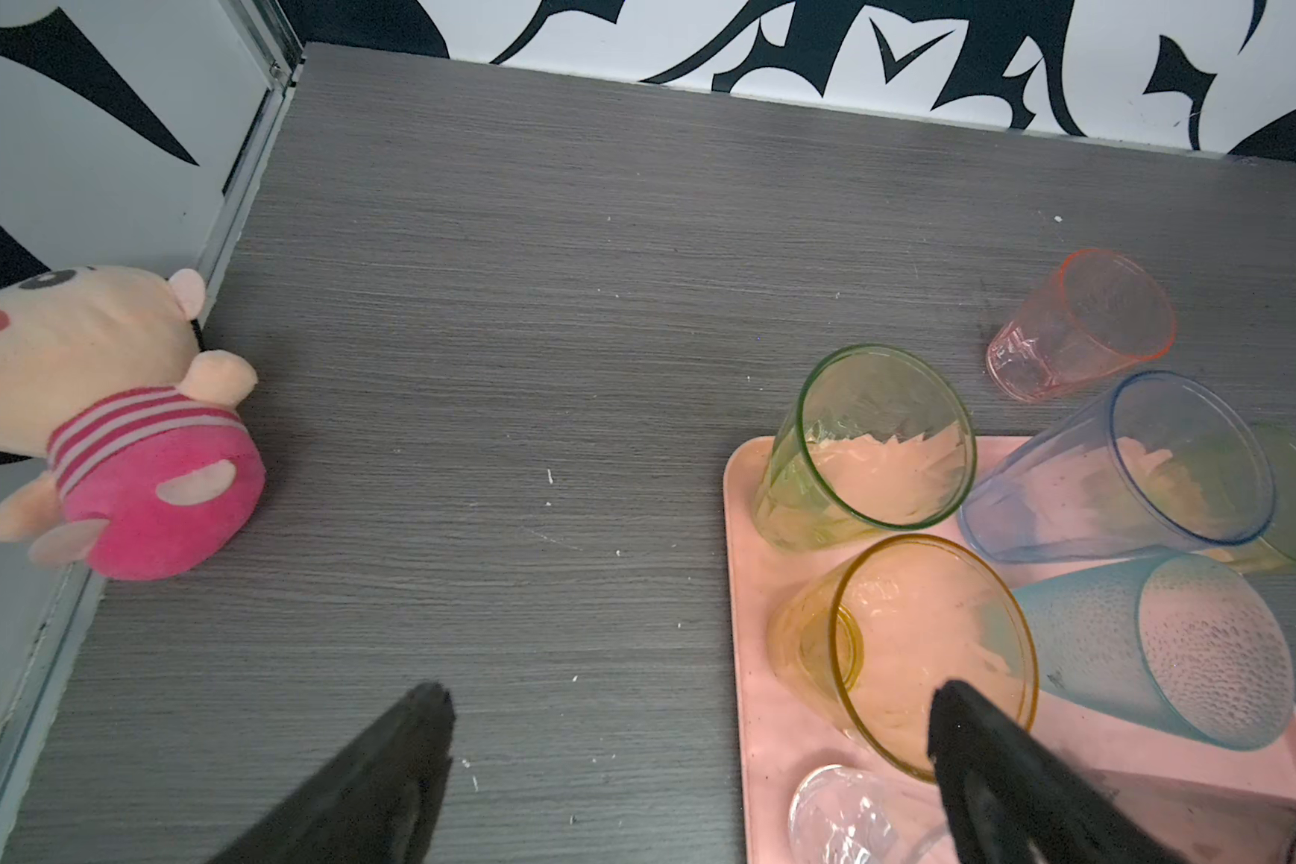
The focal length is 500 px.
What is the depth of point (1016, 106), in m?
0.554
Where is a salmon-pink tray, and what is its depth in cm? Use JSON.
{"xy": [790, 740], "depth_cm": 29.8}
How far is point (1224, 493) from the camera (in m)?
0.244
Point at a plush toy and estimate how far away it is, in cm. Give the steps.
Pixel: (114, 377)
Endpoints: (108, 267), (108, 576)
Size in pixels = 576 - 267 = 309 px
Actual size: about 16.4 cm
Depth = focal length * actual size / size in pixels = 500 * 16.4 / 309 = 26.5 cm
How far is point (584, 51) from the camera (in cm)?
50.3
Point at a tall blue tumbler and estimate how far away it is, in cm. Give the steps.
Pixel: (1124, 498)
Endpoints: (1106, 393), (1121, 557)
Size in pixels = sqrt((1121 - 1106)^2 + (557 - 393)^2) = 165 px
Actual size: about 8.0 cm
Depth = focal length * actual size / size in pixels = 500 * 8.0 / 165 = 24.2 cm
